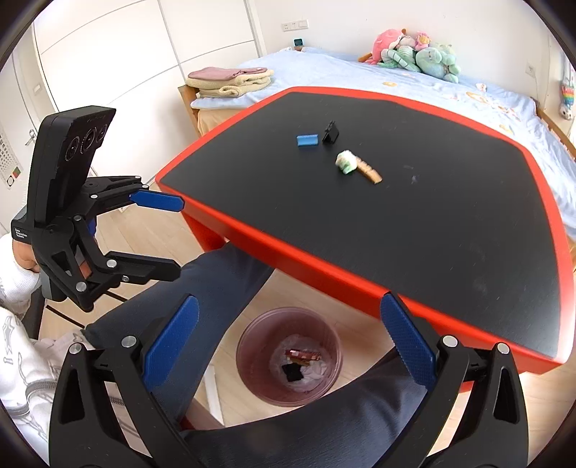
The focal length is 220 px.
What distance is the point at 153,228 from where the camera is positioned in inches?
40.14

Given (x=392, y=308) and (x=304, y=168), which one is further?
(x=304, y=168)

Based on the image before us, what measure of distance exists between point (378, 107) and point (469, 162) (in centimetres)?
23.8

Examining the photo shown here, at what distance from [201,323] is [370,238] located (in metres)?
0.25

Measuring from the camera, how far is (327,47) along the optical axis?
1262mm

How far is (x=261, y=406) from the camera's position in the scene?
0.47m

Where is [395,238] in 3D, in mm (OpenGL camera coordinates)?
(103, -4, -195)

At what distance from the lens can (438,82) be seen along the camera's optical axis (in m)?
0.74

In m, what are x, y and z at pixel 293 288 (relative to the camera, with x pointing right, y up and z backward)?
(0.019, -0.173, -0.685)

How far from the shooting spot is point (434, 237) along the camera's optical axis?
0.19 metres

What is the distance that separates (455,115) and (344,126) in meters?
0.31

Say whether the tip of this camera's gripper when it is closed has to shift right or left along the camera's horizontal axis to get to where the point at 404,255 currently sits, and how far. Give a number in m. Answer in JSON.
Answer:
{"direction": "right", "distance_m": 0.106}

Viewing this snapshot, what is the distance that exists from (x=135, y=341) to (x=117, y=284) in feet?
0.22

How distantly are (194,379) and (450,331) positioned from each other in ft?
1.01

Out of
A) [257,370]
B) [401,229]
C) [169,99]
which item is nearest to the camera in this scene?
[401,229]

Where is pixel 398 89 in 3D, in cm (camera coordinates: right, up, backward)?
(43.8, 57.3, -66.2)

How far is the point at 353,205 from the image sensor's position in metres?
0.23

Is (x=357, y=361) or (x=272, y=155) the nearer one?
(x=272, y=155)

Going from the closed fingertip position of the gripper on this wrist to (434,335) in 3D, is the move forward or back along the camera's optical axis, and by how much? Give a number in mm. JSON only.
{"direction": "back", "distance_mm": 62}

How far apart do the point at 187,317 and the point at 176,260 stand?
0.88m

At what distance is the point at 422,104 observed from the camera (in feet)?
1.32

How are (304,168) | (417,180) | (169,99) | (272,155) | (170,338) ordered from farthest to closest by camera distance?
(169,99) > (272,155) > (304,168) > (417,180) > (170,338)

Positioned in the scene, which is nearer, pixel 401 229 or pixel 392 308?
pixel 392 308

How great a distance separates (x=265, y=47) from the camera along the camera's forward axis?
1517 mm

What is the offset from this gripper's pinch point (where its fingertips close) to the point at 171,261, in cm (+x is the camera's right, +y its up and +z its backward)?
(-7.9, 1.8, -0.3)

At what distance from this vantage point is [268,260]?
9.60 inches

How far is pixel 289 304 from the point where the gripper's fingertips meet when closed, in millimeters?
557
